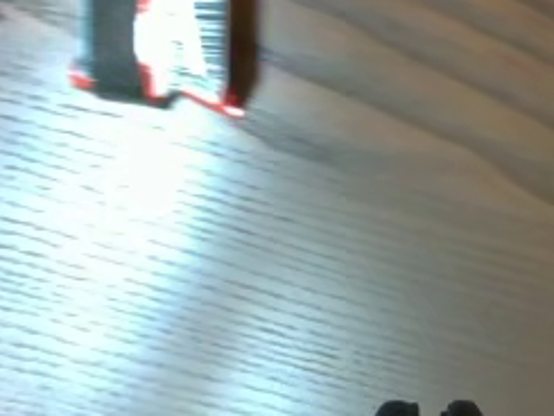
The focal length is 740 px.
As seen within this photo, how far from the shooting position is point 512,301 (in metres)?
0.202

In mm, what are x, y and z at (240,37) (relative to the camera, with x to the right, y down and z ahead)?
(-8, -41, 178)

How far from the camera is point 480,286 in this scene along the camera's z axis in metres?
0.201

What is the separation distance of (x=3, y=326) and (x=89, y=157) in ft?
0.198

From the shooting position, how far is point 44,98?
0.191 meters

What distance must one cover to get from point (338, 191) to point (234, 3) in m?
0.054

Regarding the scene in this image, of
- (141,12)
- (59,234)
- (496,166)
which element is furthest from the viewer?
(59,234)

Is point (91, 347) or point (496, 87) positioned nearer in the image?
point (496, 87)

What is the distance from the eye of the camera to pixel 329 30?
17.4 centimetres

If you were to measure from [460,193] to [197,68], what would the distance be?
0.074 m

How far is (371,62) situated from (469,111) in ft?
0.090

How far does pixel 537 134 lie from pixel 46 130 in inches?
4.82

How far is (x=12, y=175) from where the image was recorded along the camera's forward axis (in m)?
0.202

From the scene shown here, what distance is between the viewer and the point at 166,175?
19.7 centimetres

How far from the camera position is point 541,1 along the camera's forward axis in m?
0.164

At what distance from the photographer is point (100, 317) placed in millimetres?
219

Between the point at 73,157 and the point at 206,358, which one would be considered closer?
the point at 73,157

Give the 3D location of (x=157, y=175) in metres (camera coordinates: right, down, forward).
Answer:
(-0.029, -0.009, 0.197)

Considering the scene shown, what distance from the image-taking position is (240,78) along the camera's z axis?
182 mm

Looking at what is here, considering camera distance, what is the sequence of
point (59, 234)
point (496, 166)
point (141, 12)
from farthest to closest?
point (59, 234) → point (496, 166) → point (141, 12)

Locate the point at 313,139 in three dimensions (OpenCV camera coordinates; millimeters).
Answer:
(10, -17, 187)

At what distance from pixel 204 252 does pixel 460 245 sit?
6.9 cm

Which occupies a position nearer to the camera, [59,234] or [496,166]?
[496,166]
